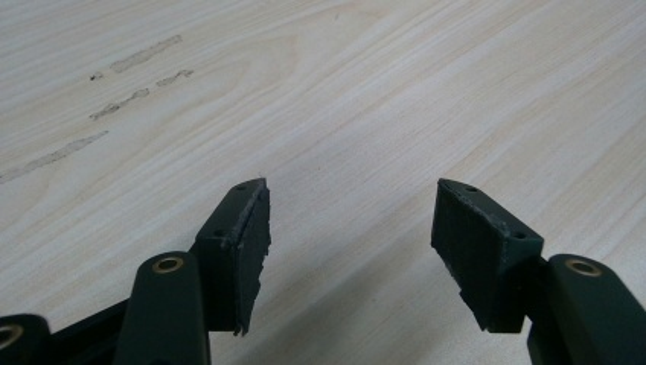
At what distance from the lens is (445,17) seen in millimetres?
193

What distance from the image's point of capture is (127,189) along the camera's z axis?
141mm

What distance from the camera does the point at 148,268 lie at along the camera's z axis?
0.067 m

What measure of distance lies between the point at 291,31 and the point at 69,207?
5.44 inches

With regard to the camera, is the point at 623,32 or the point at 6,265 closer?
the point at 6,265

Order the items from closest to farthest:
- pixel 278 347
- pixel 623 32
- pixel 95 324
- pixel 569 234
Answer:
1. pixel 95 324
2. pixel 278 347
3. pixel 569 234
4. pixel 623 32

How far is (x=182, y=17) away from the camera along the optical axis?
18.6 cm

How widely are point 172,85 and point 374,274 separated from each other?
0.132 metres

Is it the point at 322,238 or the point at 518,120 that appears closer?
the point at 322,238

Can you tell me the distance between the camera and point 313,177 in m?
0.147

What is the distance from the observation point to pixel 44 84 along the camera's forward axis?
16.4 cm

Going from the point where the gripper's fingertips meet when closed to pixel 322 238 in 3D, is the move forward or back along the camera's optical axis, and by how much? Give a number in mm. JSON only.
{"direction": "forward", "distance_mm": 22}

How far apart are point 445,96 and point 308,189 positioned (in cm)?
8.7

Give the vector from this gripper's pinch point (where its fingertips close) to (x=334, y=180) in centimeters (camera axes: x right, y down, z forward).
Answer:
(-0.5, -0.9, 3.3)

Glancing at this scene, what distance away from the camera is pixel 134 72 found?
168 millimetres

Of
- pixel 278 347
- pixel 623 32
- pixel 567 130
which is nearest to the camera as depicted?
pixel 278 347

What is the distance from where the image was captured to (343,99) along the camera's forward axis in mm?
165

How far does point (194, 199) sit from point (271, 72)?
3.03 inches

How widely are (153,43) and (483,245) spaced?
18.7 centimetres

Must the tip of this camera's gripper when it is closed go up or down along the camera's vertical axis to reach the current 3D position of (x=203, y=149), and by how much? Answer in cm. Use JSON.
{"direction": "up", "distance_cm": 2.3}

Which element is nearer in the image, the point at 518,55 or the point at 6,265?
the point at 6,265

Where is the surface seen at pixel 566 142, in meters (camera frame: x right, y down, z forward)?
(0.118, -0.020, 0.159)

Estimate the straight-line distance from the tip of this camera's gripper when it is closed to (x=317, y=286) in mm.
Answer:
37

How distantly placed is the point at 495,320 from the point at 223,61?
0.540ft

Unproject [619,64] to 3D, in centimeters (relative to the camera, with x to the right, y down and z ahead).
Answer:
(16.3, -6.5, 18.1)

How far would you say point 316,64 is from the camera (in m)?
0.174

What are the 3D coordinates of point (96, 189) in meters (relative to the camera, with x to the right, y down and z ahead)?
(-0.097, 0.003, 0.141)
